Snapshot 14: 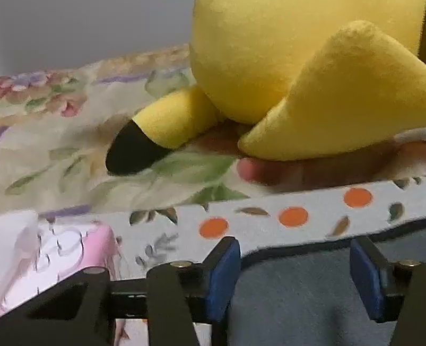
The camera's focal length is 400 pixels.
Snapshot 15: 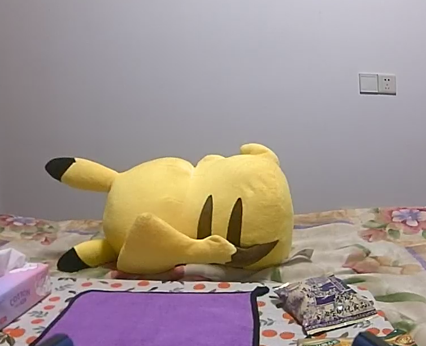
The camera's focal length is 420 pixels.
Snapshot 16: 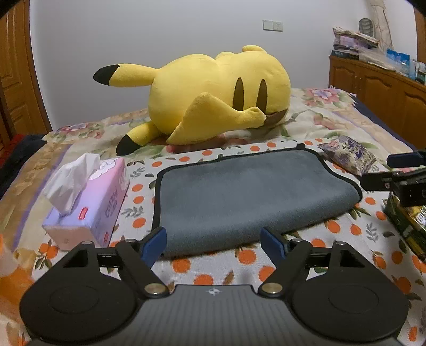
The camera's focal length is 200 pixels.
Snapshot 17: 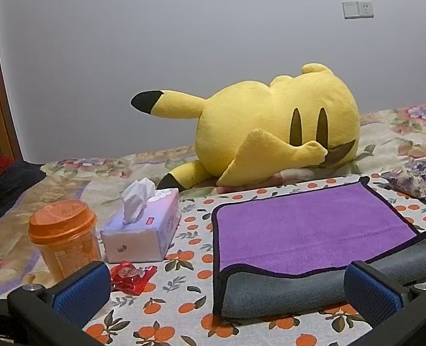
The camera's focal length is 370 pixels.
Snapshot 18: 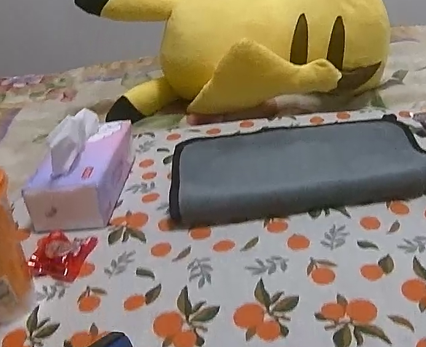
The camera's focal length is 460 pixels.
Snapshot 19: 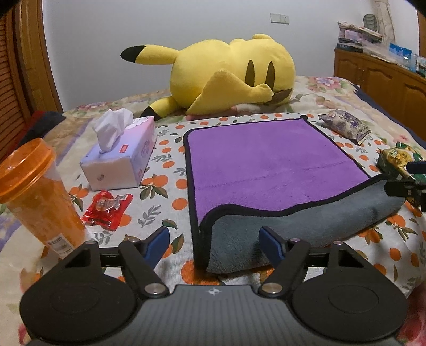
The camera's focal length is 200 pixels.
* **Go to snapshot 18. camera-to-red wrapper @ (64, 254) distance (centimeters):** 43.1
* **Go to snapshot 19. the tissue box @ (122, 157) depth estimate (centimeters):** 25.2
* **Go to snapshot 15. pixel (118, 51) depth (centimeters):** 189.6
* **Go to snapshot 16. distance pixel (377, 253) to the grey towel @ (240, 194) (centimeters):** 21.9
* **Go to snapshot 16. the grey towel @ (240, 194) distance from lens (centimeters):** 28.1
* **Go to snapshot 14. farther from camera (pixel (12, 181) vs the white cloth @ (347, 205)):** pixel (12, 181)
